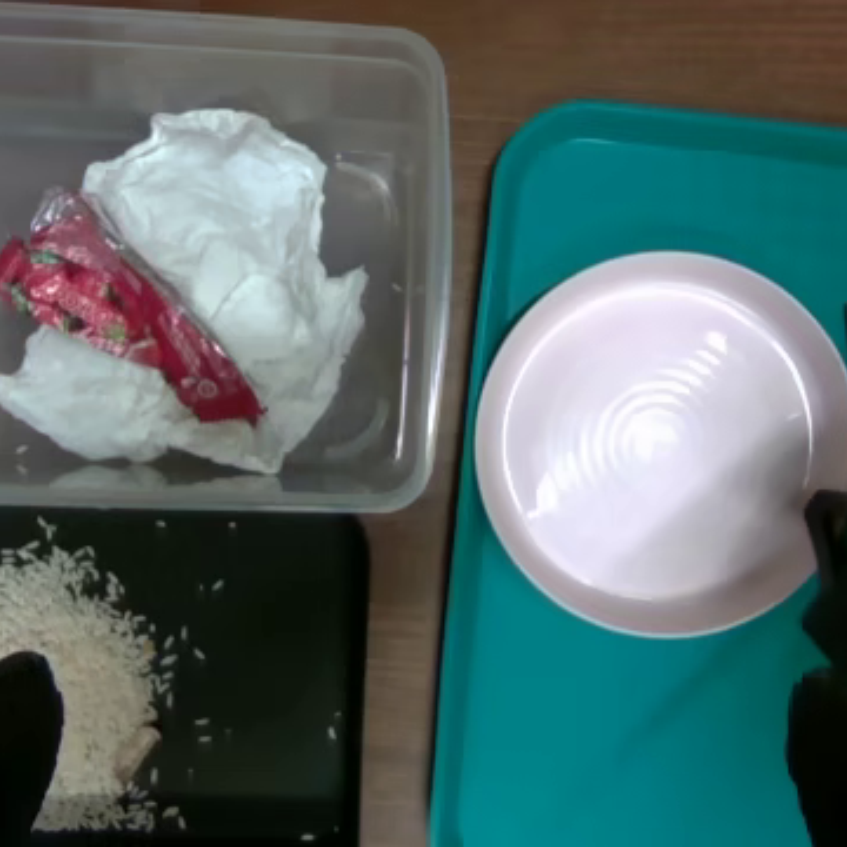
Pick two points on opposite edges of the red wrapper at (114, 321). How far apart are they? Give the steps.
True span ≈ 11.9 cm
Endpoints: (28, 235), (216, 423)
Span in pixels = √((216 - 28)² + (423 - 235)²) = 266 px
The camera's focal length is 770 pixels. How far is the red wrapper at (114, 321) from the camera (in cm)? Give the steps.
Distance = focal length · true span / span in pixels = 770 · 11.9 / 266 = 34.4 cm
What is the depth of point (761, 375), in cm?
39.2
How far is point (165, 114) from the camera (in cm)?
35.6
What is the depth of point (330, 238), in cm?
38.5
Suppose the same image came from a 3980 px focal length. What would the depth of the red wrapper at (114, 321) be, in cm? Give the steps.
Distance = focal length · true span / span in pixels = 3980 · 11.9 / 266 = 178.1 cm
